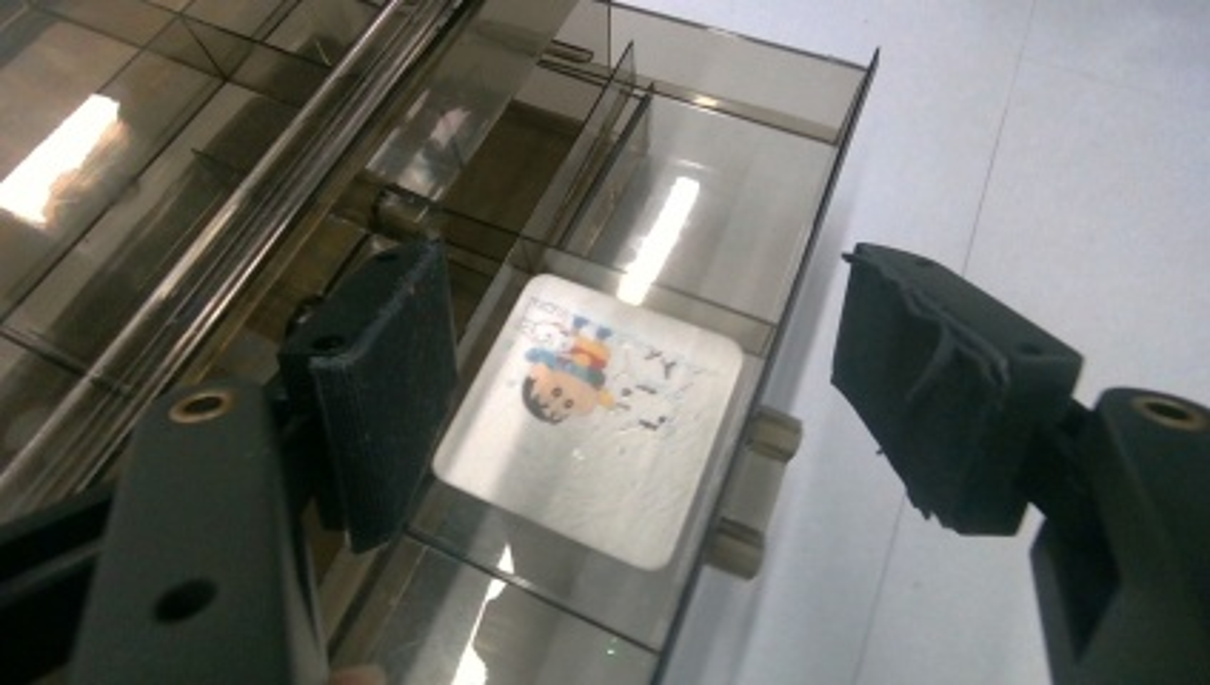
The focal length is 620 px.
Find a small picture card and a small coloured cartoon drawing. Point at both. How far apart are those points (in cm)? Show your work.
Small picture card: at (580, 435), depth ≈ 14.1 cm
Small coloured cartoon drawing: at (566, 392), depth ≈ 14.5 cm
Offset across the image ≈ 1.0 cm
Depth offset = 14.5 − 14.1 = 0.4 cm
Distance = √(offset across the image² + depth offset²) = √(1.0² + 0.4²) = 1.1 cm
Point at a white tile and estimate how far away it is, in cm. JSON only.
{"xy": [1137, 44], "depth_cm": 24.3}
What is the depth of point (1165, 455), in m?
0.061
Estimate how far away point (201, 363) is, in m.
0.090
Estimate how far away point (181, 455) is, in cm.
6.1
